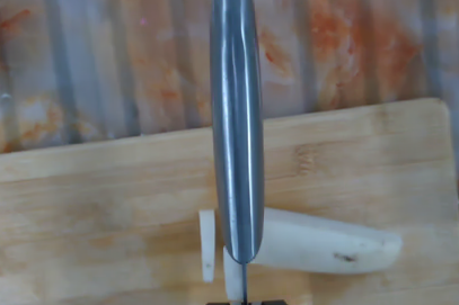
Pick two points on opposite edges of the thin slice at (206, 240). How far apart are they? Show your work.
Actual size ≈ 4.5 cm
Opposite edges: (206, 209), (206, 281)
Size in the image = 281 - 209 = 72 px
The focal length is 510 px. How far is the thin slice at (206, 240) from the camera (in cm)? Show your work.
Depth = focal length · actual size / size in the image = 510 · 4.5 / 72 = 31.9 cm
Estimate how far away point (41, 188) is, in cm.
33.0
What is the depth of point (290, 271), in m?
0.332
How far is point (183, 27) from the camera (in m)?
0.334
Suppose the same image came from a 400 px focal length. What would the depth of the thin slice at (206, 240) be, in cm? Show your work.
Depth = focal length · actual size / size in the image = 400 · 4.5 / 72 = 25.0 cm
